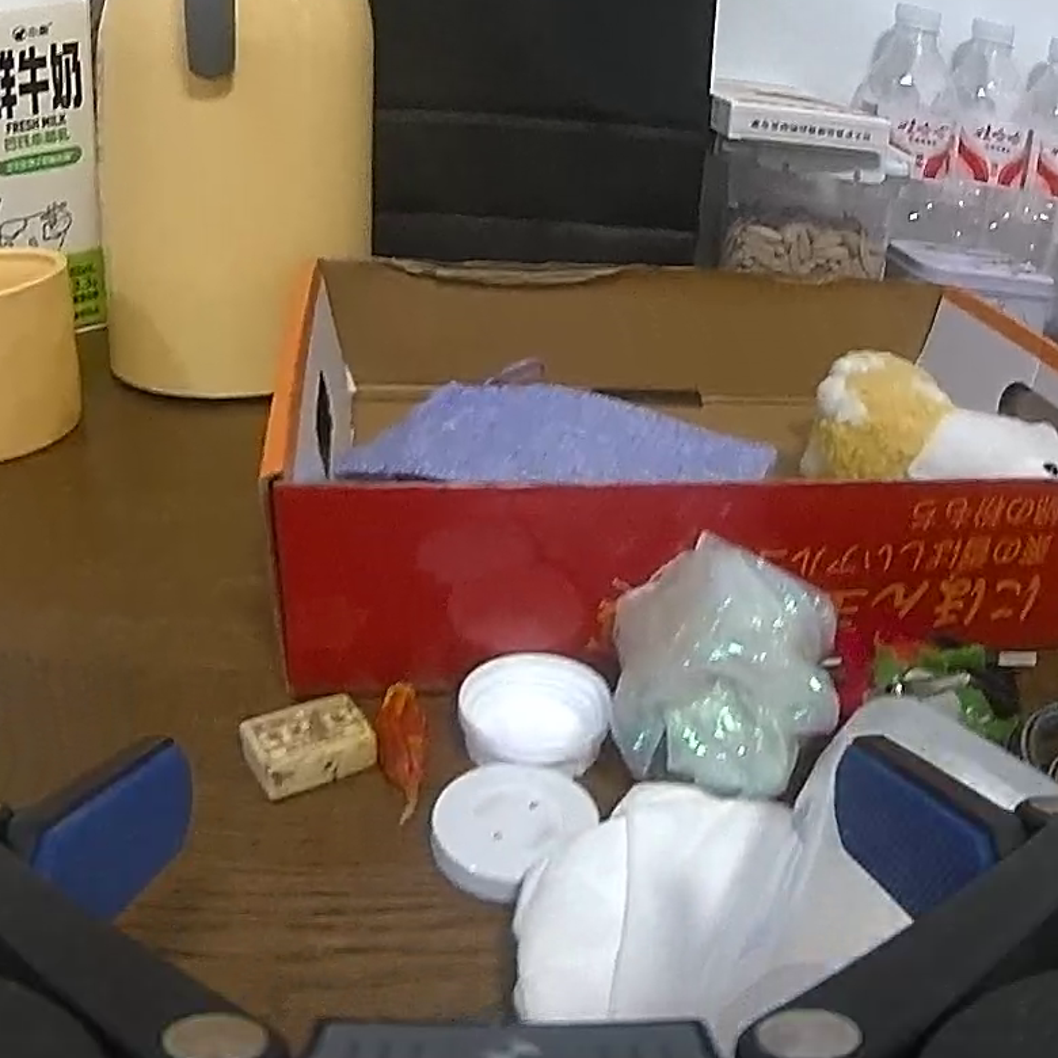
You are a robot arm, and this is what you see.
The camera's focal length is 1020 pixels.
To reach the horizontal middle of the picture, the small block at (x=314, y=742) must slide right.
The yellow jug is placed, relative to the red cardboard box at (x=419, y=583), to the left in this shot.
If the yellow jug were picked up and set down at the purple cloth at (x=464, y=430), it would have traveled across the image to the right.
